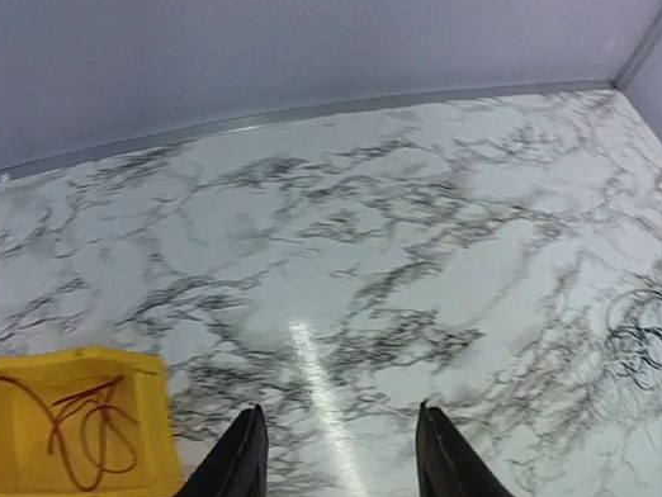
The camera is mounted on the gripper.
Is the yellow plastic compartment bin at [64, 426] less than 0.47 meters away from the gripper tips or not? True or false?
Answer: true
